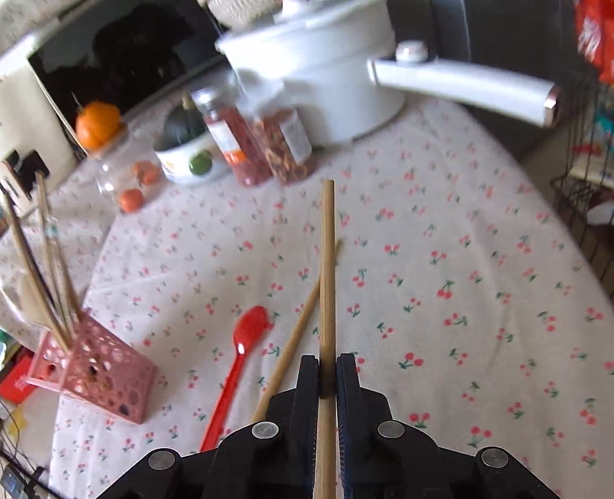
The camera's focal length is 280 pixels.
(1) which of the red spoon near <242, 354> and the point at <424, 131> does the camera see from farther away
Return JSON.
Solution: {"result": "point at <424, 131>"}
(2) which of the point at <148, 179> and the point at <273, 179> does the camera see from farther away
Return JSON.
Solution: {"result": "point at <148, 179>"}
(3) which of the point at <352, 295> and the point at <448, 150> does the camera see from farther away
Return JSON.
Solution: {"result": "point at <448, 150>"}
